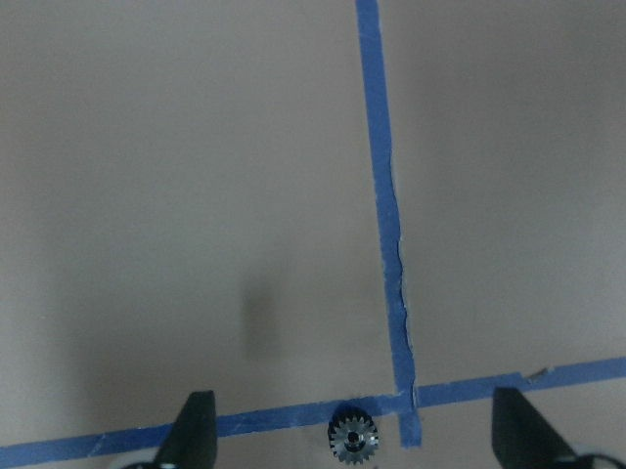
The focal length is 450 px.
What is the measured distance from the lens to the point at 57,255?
0.640 ft

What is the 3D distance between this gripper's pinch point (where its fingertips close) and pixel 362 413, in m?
0.05

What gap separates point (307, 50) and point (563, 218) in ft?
0.46

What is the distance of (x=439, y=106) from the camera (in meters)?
0.20

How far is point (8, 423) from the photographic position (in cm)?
19.7

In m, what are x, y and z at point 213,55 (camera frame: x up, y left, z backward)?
(0.078, 0.044, -0.195)

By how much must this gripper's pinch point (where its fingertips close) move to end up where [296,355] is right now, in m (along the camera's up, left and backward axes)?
(0.004, 0.021, -0.044)

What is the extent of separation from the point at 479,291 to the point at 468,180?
0.05 m

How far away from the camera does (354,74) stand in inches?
7.84

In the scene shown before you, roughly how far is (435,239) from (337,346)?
0.07 meters

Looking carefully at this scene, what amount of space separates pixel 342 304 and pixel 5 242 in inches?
5.82

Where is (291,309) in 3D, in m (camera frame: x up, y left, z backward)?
(-0.033, 0.011, -0.203)

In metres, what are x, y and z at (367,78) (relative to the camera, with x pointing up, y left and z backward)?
(0.069, -0.023, -0.200)

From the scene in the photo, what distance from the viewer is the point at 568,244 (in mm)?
210

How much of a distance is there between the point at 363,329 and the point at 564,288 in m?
0.10

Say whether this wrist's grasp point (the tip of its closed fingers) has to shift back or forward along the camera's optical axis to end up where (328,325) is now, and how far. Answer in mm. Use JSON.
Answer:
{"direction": "forward", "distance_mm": 44}

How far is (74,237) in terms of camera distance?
19.5cm

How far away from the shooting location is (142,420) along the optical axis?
0.20 m

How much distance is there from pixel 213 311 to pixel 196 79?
10.1 centimetres

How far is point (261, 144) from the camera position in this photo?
198mm

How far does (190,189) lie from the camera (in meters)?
0.20

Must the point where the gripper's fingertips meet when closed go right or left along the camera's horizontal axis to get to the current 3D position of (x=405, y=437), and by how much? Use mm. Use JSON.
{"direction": "right", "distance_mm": 29}
